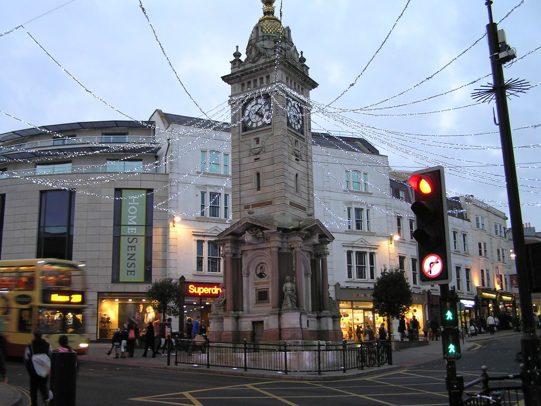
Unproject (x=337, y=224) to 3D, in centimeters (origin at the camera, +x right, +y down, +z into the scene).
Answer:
(543, 177, 4491)

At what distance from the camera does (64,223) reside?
4015cm

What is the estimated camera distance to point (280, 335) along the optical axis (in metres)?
24.5

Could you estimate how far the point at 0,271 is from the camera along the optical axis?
23073 millimetres

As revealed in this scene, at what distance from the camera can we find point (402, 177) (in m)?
56.1

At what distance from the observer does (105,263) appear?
38776 mm

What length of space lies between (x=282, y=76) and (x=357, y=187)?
803 inches

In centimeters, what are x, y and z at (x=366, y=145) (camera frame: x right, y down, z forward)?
(929, -554, 5360)

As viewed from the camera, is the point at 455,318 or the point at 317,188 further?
the point at 317,188

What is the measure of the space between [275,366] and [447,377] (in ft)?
48.8

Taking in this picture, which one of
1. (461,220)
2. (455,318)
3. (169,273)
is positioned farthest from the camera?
(461,220)

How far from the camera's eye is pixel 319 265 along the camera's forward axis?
27.8 metres

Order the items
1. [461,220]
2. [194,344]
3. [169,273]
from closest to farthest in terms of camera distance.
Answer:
[194,344] → [169,273] → [461,220]

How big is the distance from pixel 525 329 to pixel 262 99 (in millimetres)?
22424

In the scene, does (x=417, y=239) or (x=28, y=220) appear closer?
(x=417, y=239)

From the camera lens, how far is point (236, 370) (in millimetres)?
20828

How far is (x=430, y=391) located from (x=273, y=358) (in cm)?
769

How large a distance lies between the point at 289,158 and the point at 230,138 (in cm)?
1674

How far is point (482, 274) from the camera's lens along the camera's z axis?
2281 inches

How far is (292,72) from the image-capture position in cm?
2909

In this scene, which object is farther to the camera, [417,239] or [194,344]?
[194,344]

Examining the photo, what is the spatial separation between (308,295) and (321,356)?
16.4 feet

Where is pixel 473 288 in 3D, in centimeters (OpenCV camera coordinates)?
(2026, 849, 5554)
